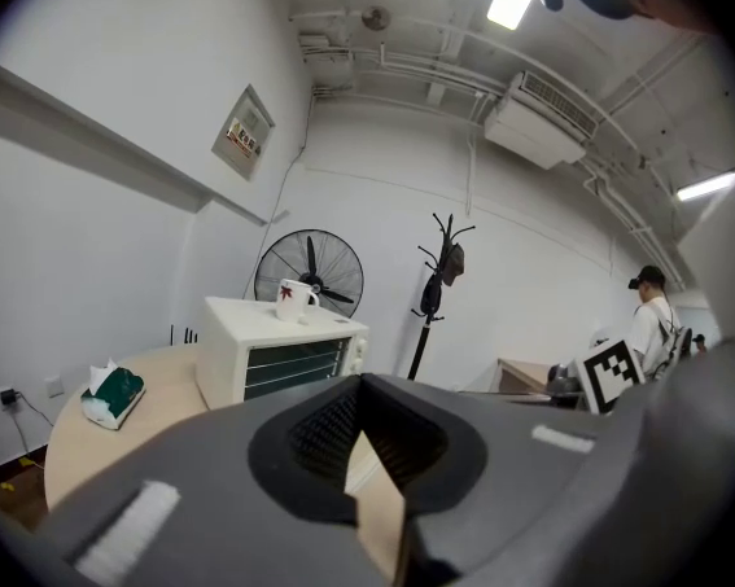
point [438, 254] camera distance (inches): 66.2
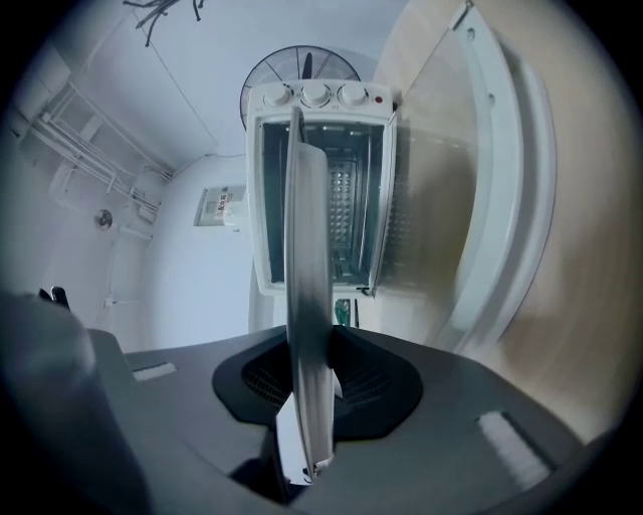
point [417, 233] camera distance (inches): 7.7
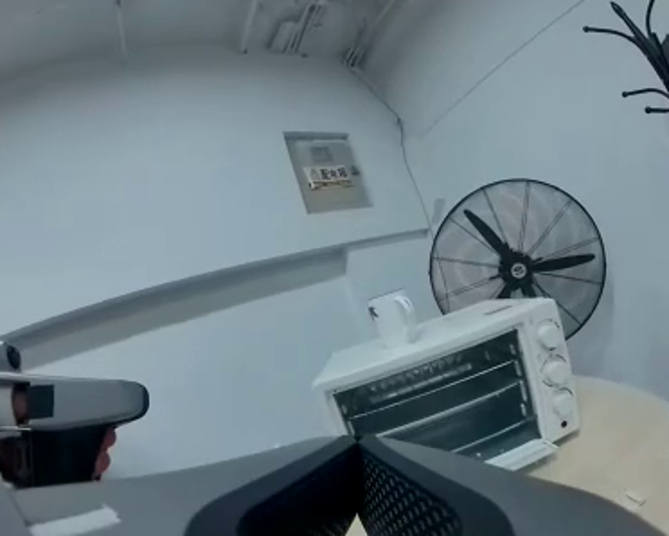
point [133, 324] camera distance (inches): 43.7
